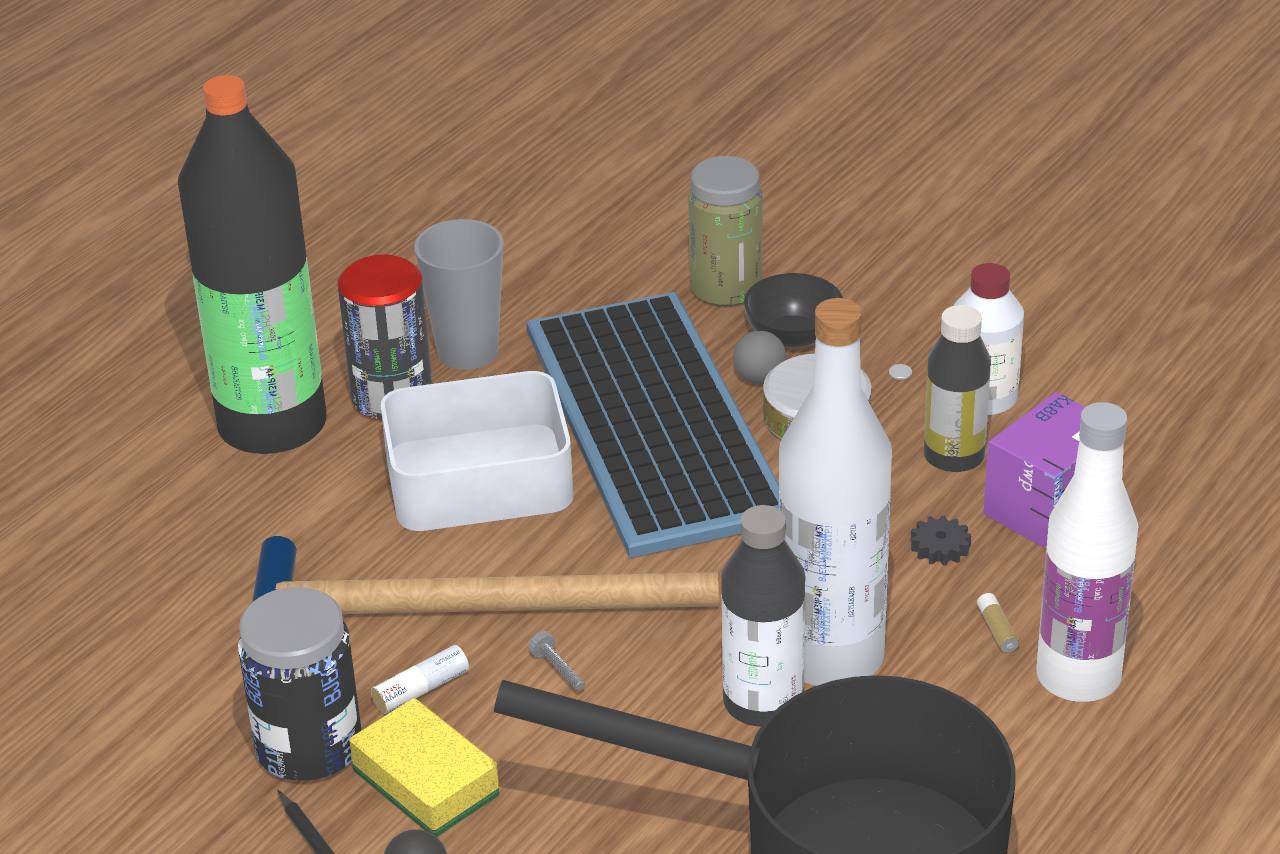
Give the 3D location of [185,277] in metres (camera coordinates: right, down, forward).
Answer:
(-0.391, -0.129, 2.341)

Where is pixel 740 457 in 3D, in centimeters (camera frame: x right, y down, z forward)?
(7.8, 2.4, 210.0)

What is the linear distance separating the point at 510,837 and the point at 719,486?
0.376 m

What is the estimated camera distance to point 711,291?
7.452 feet

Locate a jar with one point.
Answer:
(725,230)

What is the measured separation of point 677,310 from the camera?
2259 mm

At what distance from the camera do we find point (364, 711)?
1.918 metres

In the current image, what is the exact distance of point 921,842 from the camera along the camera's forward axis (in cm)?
180.0

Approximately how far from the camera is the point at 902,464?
6.938 feet

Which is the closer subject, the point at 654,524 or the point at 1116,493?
the point at 1116,493

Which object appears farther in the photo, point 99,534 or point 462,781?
point 99,534

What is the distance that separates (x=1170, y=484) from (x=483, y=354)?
1.840 feet

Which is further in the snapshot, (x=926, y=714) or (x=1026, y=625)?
(x=1026, y=625)

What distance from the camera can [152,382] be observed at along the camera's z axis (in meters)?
2.225

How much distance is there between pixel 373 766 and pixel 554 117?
2.834 ft

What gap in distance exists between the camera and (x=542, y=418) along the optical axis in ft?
7.076

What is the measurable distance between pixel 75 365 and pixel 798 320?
0.599 meters

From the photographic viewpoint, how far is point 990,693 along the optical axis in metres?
1.913
